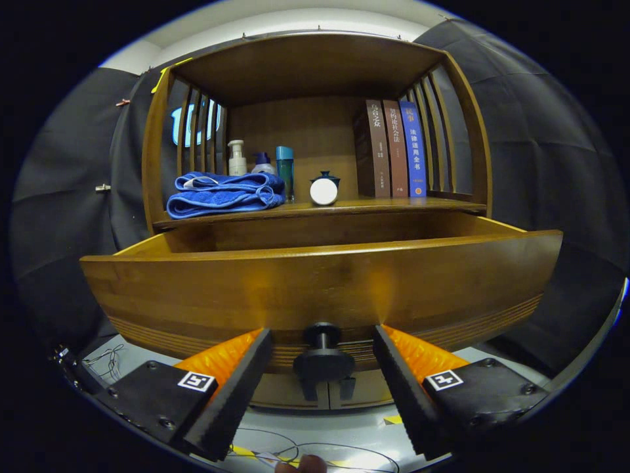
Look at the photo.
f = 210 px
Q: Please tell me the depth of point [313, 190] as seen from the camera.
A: 28.6 cm.
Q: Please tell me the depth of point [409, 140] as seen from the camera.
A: 39.1 cm.
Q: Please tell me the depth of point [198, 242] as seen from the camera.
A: 35.4 cm.
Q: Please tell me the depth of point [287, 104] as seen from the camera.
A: 52.7 cm.
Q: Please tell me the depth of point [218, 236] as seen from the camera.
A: 38.6 cm.
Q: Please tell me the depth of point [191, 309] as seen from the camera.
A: 14.0 cm.
